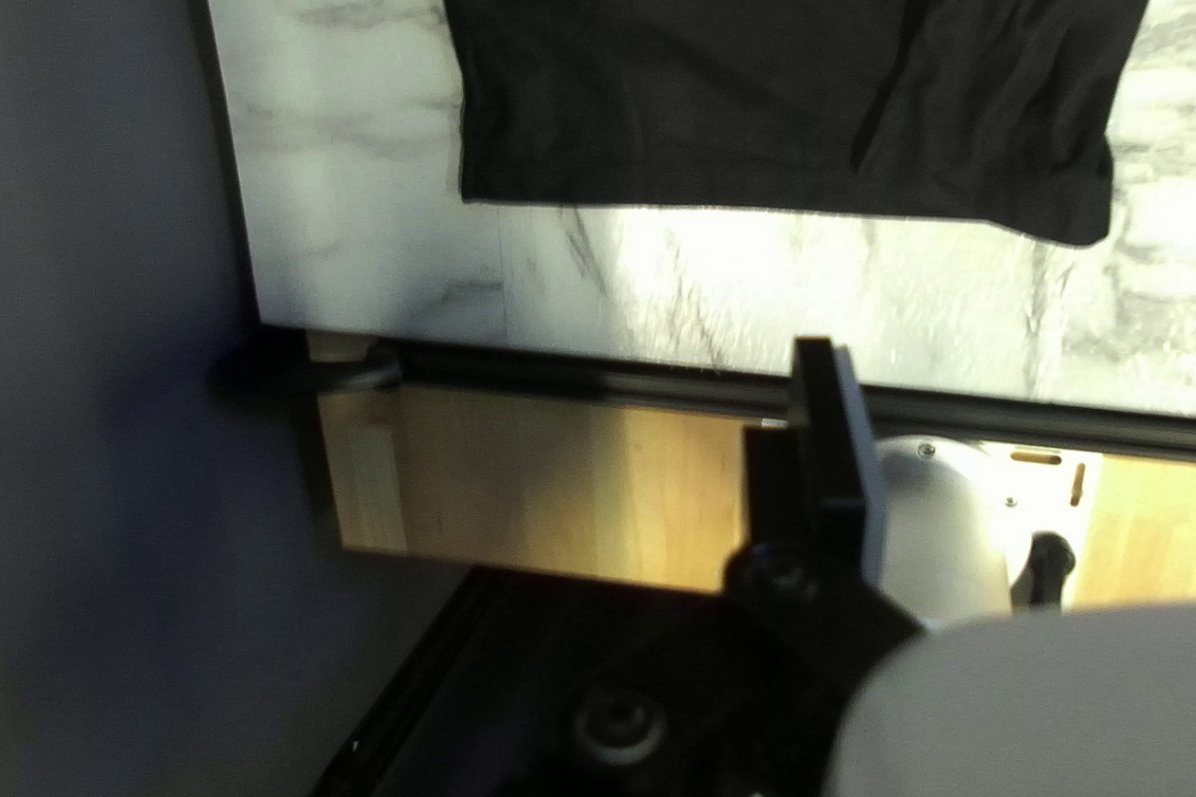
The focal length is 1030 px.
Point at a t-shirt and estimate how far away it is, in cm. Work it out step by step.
Pixel: (811, 28)
Edges: (455, 45), (1130, 45)
Apparent size = 1130 - 455 = 675 px
Physical size ≈ 32.8 cm
Distance from the camera = focal length × physical size / apparent size = 1030 × 32.8 / 675 = 50.1 cm
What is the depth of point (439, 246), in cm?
58.4
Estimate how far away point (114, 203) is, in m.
0.52
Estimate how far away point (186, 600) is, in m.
0.60
